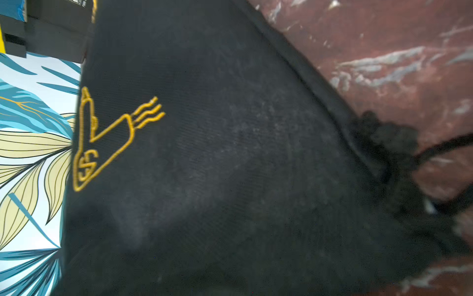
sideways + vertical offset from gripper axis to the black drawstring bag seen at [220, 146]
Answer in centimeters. You'd move 0.7 centimeters left and 4.8 centimeters up.
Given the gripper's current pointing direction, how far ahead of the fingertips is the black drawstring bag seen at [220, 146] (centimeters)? The black drawstring bag seen at [220, 146]: 1.6 centimeters.
